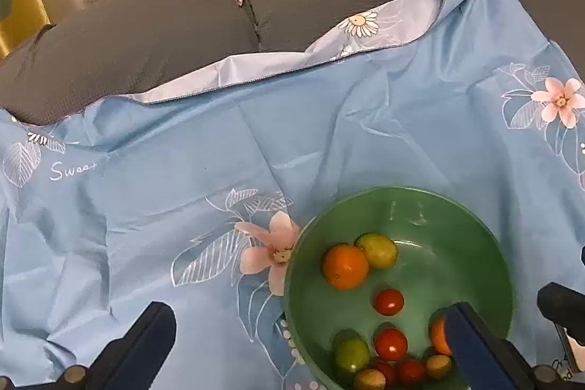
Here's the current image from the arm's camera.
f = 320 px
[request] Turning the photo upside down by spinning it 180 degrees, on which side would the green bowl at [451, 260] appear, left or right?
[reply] left
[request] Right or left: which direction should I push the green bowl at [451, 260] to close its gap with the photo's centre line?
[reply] left
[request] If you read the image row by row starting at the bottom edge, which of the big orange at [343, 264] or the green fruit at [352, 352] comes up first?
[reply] the green fruit
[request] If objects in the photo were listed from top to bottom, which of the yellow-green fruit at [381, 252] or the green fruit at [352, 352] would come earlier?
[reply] the yellow-green fruit
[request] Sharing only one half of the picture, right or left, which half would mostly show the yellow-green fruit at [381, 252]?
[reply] right
